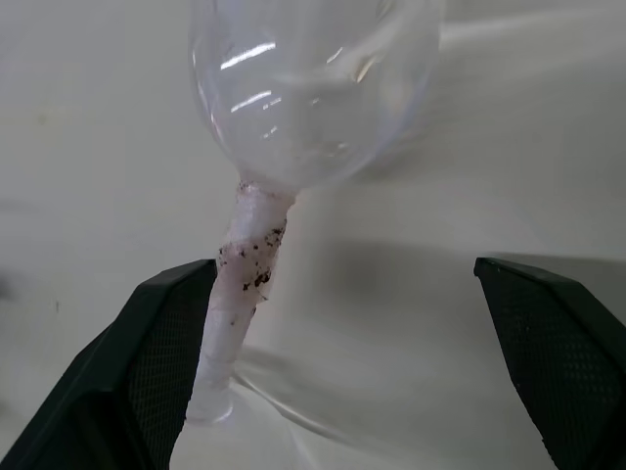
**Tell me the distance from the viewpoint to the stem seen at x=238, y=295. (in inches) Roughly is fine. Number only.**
4

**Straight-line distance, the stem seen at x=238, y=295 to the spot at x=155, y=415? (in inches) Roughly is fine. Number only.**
2

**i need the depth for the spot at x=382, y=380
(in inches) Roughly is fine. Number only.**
5

